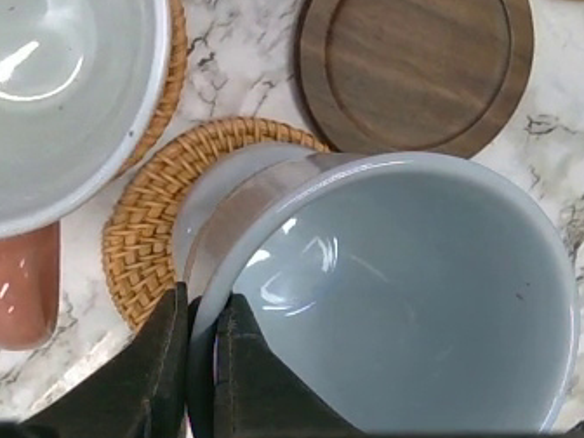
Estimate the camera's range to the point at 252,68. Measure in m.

0.24 meters

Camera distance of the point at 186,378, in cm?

10 centimeters

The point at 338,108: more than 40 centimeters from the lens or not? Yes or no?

no

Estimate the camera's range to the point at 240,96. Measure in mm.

243 millimeters

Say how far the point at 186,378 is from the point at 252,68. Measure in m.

0.16 meters

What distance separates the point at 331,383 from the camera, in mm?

189 millimeters

